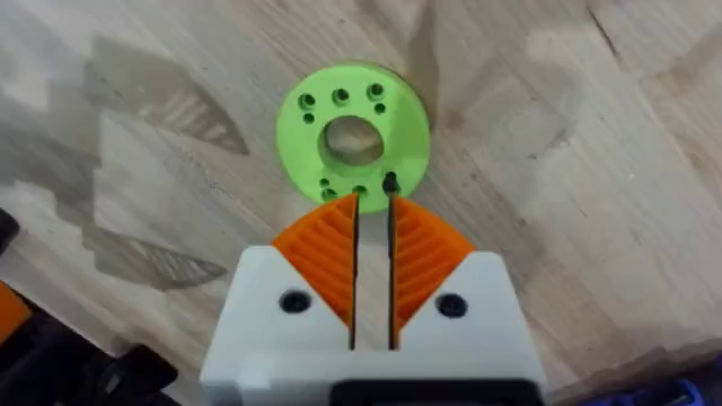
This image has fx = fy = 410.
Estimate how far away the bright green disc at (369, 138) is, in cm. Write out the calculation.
Actual size ≈ 8.6 cm
Opposite edges: (276, 138), (429, 138)
Size in pixels = 429 − 276 = 153 px
Depth = focal length × actual size / size in pixels = 410 × 8.6 / 153 = 23.0 cm
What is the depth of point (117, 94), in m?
0.253
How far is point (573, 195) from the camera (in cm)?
25.3
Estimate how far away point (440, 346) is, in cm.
11.9
